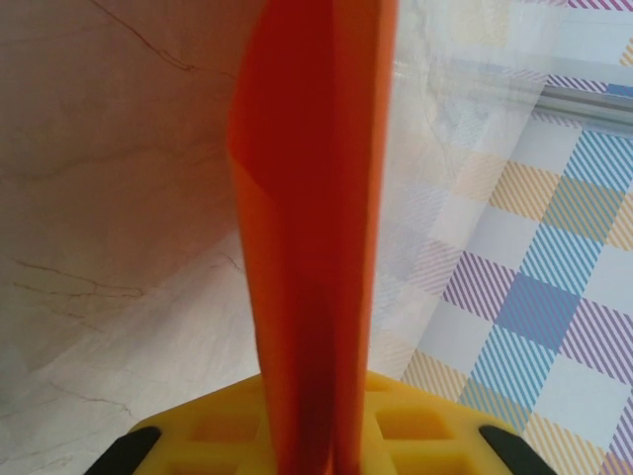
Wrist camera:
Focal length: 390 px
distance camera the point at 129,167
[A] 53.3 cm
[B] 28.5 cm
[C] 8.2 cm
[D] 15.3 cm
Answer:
[C] 8.2 cm
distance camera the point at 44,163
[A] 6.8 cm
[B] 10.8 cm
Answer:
[A] 6.8 cm
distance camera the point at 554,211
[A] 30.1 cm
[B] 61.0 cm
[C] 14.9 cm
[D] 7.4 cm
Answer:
[B] 61.0 cm
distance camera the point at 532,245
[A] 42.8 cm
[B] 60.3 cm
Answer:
[B] 60.3 cm
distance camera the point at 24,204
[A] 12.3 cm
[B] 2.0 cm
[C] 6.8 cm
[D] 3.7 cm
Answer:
[C] 6.8 cm
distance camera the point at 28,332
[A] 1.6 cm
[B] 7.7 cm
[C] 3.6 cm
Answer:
[B] 7.7 cm
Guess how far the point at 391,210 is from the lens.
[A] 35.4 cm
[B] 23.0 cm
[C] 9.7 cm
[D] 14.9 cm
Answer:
[B] 23.0 cm
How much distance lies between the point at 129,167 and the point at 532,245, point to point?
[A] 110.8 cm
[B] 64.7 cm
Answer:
[B] 64.7 cm
